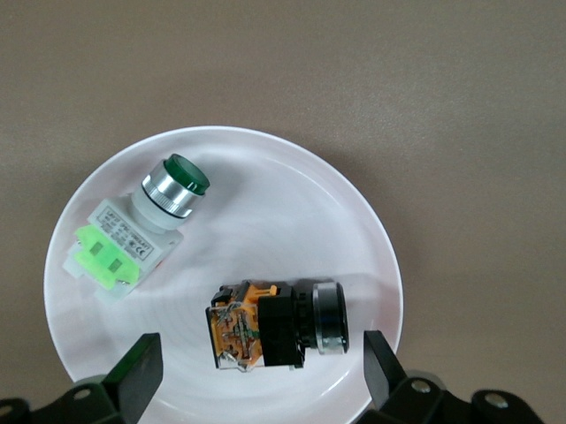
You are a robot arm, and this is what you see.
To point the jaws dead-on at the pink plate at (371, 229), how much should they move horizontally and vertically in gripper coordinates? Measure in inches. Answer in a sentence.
To center the pink plate at (371, 229) on the tool axis, the gripper moves 2.1 inches to the right and 2.0 inches up.
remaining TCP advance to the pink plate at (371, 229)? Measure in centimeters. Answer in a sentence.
The along-axis distance from the fingertips to the pink plate at (371, 229) works out to 1.3 centimeters.
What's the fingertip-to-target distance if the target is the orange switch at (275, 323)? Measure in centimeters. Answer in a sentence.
The orange switch at (275, 323) sits 0.9 centimeters from the gripper's fingertips.
